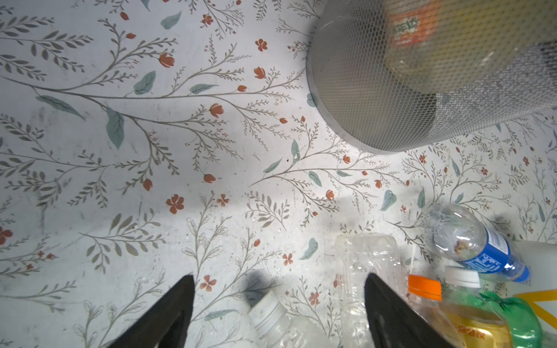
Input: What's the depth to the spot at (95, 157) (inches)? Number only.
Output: 7.2
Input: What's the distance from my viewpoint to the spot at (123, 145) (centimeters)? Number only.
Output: 19.1
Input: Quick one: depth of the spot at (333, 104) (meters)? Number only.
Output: 0.232
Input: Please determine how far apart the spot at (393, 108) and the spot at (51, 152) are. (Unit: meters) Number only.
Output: 0.324
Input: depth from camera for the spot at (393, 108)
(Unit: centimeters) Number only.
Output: 19.9
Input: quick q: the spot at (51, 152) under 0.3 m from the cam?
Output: yes
